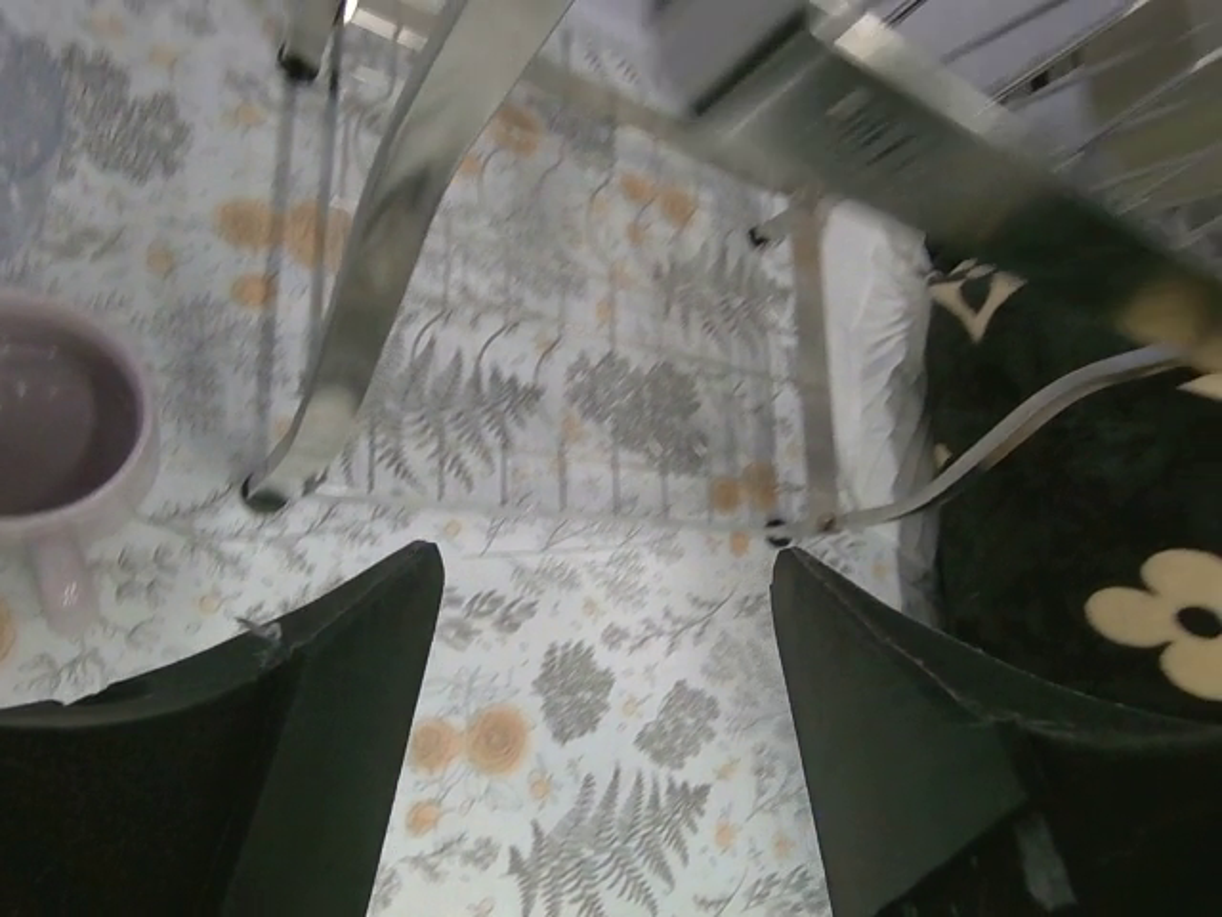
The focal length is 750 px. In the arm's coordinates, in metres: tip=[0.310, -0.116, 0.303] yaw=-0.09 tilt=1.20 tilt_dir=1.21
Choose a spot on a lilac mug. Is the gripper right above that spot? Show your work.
Lilac mug: pixel (79, 428)
Going straight down, the gripper lands at: (281, 614)
Error right in the picture: about -0.100 m
Error up in the picture: about 0.081 m
Picture right, in the arm's axes = (cos(yaw), sin(yaw)) = (cos(-0.09), sin(-0.09)) = (0.996, -0.090)
Picture up, in the arm's axes = (-sin(yaw), cos(yaw)) = (0.090, 0.996)
Move = error right * picture right + error up * picture up = -0.100 * (0.996, -0.090) + 0.081 * (0.090, 0.996) = (-0.092, 0.090) m
Target = tip + move = (0.310, -0.116) + (-0.092, 0.090) = (0.218, -0.026) m
Distance to move = sqrt((-0.092)^2 + 0.090^2) = 0.129 m
Lined up (within 0.02 m)? 0.129 >= 0.02, so no
